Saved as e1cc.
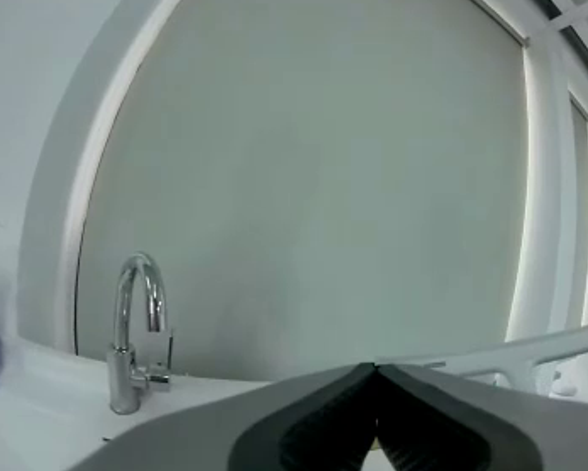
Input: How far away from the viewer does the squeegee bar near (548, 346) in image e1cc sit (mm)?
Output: 125mm
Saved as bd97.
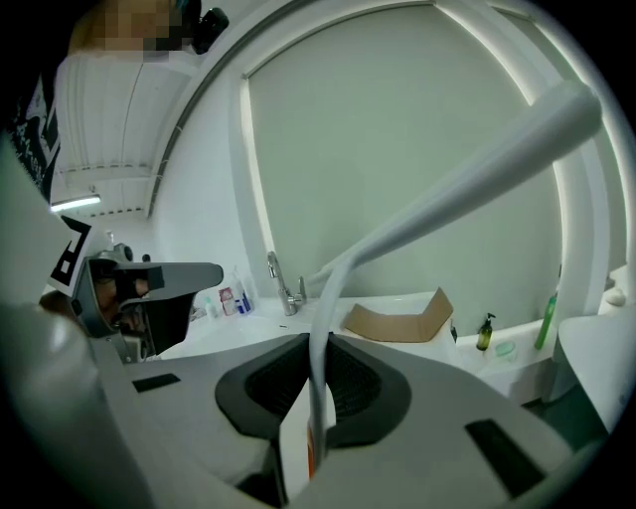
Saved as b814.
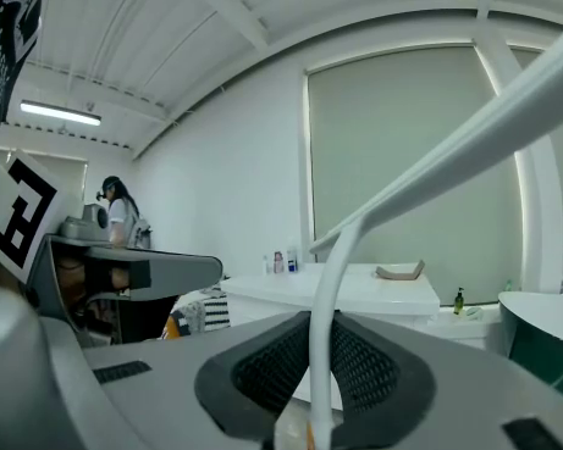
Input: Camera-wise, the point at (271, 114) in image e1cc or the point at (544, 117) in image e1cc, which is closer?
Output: the point at (271, 114) in image e1cc
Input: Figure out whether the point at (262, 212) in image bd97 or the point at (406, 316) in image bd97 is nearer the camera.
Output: the point at (406, 316) in image bd97
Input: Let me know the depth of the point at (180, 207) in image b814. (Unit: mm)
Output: 2200mm
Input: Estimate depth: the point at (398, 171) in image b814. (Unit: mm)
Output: 1088mm
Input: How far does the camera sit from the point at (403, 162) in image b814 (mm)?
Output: 1068mm
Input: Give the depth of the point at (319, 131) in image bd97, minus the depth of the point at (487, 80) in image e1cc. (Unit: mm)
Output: -238mm
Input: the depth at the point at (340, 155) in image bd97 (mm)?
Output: 612mm
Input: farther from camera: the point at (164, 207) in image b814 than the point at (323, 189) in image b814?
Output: yes
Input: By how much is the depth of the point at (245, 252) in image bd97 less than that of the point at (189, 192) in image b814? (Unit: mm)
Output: 1353mm
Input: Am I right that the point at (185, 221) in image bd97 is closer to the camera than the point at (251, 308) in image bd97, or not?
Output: no
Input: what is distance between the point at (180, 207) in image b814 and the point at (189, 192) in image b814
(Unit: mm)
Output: 278mm
